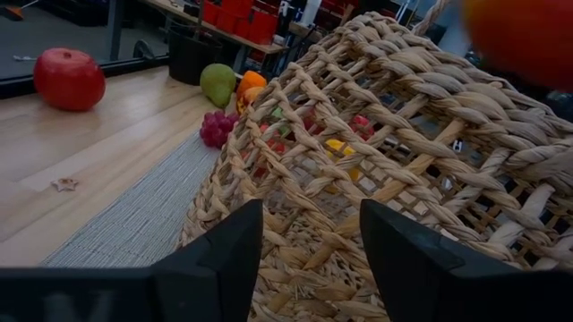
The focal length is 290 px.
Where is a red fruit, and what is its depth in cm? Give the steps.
Position in the image: (68, 74)
Opposite edges: (69, 49), (69, 110)
Size in pixels = 110 - 49 = 61 px
Real size ~ 8.3 cm
Distance from the camera = focal length * real size / size in pixels = 290 * 8.3 / 61 = 39.5 cm
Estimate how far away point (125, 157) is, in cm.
36.1
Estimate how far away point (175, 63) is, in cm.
67.7
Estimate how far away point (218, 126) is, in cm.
43.0
